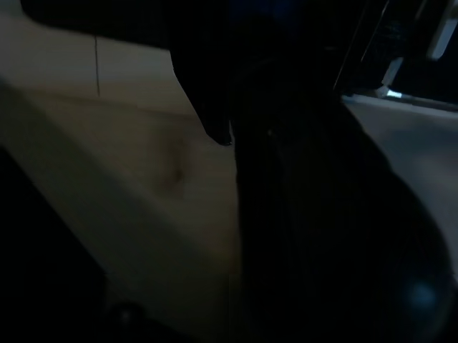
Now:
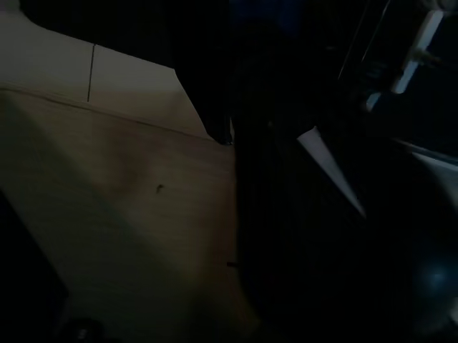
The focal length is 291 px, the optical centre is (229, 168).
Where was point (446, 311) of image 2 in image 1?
on the gripper
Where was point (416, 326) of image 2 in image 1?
on the gripper
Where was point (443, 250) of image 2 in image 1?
on the gripper
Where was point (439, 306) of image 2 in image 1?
on the gripper
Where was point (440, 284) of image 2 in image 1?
on the gripper
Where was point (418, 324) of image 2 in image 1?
on the gripper
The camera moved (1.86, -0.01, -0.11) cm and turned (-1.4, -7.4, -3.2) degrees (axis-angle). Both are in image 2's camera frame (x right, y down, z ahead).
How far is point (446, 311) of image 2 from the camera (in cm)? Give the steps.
Match in image 1: it moves with the camera, so can't triangulate
Estimated depth ≈ 7.2 cm
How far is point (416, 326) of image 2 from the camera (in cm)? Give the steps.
Match in image 1: it moves with the camera, so can't triangulate
Estimated depth ≈ 7.1 cm
